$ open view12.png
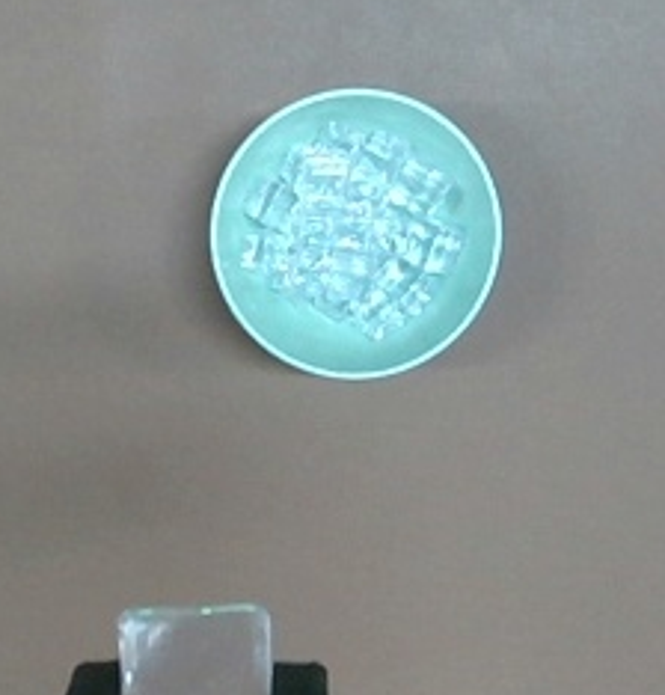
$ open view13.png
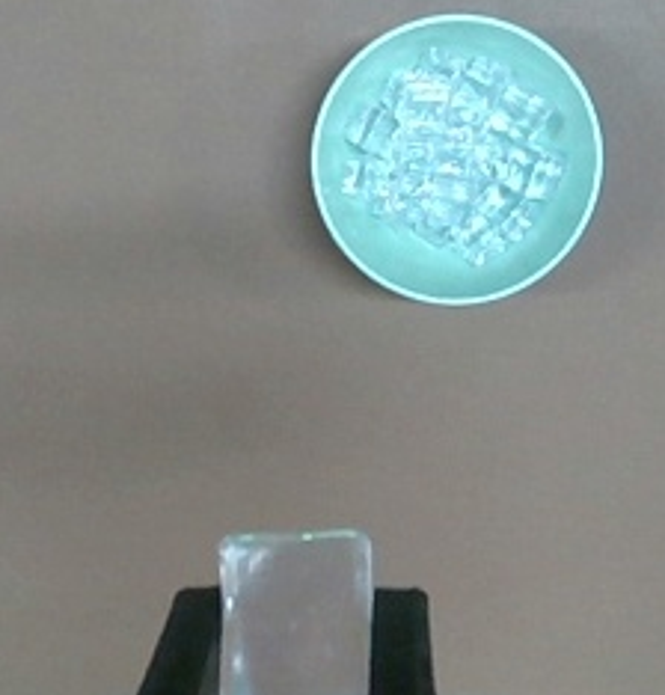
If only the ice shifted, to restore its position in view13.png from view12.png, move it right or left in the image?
right
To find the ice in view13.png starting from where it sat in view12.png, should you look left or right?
right
